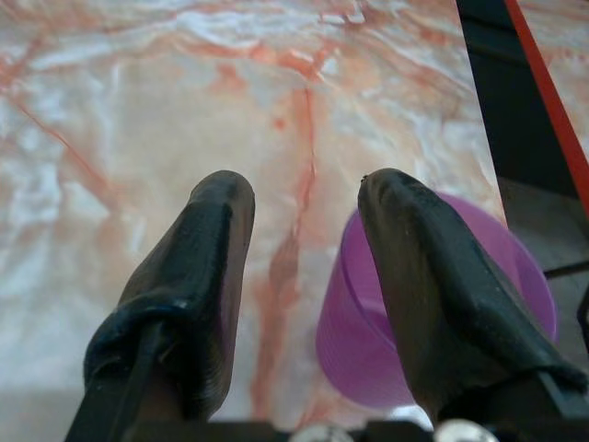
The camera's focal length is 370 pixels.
The cup near (x=355, y=312) is how far from the camera?
[a] 20 cm
[b] 38 cm
[c] 72 cm
[d] 11 cm
Answer: d
Report the depth value at the point at (x=467, y=159).
[a] 31 cm
[b] 65 cm
Answer: a
whether the point at (x=256, y=341) is farther from the viewer than the point at (x=218, y=393)
[a] No
[b] Yes
Answer: b
From where the camera is, is the point at (x=537, y=21) the more distant one compared to the point at (x=51, y=157)?
[a] Yes
[b] No
Answer: a
Of the two, the point at (x=260, y=359) and the point at (x=160, y=167), which is closest to the camera?
[a] the point at (x=260, y=359)
[b] the point at (x=160, y=167)
Answer: a
What distance separates the cup near (x=355, y=312) from the point at (x=256, y=341)?
[a] 19 cm
[b] 4 cm
[c] 39 cm
[d] 9 cm
Answer: d
